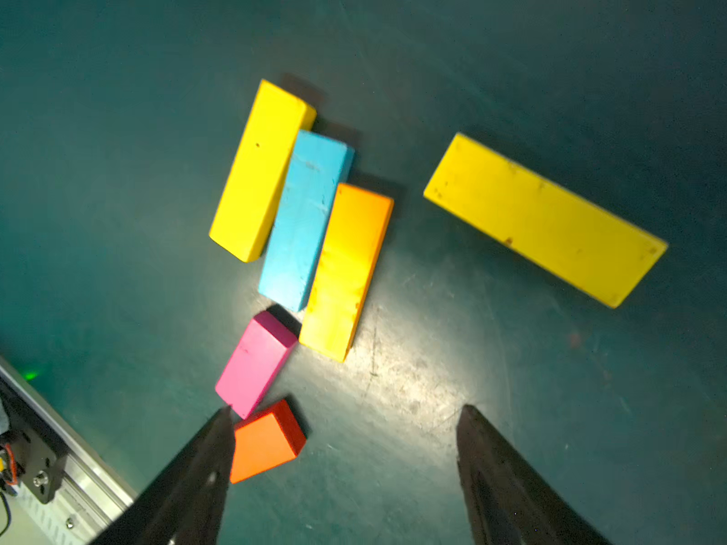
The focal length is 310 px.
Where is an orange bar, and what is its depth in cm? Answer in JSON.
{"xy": [270, 438], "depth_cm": 19.0}
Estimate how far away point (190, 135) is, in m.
0.202
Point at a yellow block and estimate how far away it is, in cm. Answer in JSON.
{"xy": [552, 225], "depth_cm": 12.9}
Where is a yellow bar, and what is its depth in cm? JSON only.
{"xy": [361, 209], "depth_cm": 15.2}
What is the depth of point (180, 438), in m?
0.239
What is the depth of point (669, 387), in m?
0.131
